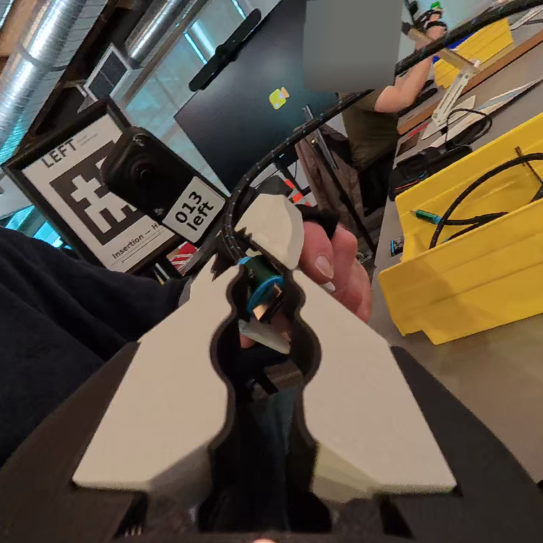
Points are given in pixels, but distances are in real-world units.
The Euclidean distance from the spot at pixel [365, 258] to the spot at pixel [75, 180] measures two hundred seventeen centimetres.
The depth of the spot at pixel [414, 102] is one hundred ninety-nine centimetres.
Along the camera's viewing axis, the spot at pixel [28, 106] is three hundred eighty-two centimetres out.
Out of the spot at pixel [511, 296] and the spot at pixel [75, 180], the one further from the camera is the spot at pixel [75, 180].
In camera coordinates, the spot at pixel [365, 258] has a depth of two hundred sixty-five centimetres.
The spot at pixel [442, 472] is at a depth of six centimetres.
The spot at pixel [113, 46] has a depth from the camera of four hundred thirty-five centimetres.
